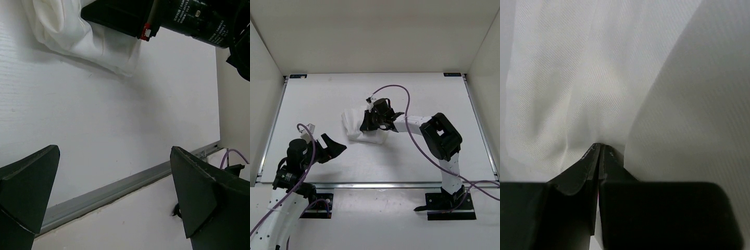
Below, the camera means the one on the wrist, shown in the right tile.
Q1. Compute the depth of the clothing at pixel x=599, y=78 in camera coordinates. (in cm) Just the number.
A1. 13.2

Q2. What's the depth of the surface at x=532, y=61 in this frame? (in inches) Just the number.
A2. 6.4

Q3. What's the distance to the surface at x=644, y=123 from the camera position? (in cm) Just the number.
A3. 11.6

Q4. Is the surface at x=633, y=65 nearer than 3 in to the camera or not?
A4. no

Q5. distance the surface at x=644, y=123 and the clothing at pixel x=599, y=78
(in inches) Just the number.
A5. 1.7

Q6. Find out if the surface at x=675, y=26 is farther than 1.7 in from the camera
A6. yes

